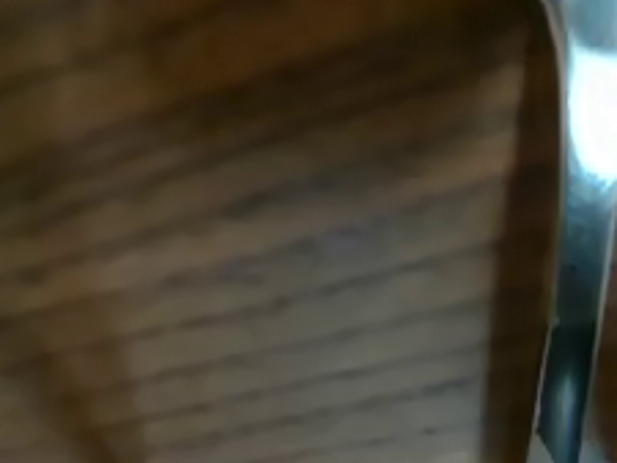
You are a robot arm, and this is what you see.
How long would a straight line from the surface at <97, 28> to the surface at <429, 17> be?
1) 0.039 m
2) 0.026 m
2)

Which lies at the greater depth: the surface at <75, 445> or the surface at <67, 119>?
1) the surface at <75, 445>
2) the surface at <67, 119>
1)

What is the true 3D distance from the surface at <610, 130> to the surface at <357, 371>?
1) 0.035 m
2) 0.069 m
1)

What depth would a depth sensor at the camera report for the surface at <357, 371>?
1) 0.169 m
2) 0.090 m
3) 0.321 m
2)

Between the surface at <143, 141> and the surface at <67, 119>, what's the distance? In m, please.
0.006 m

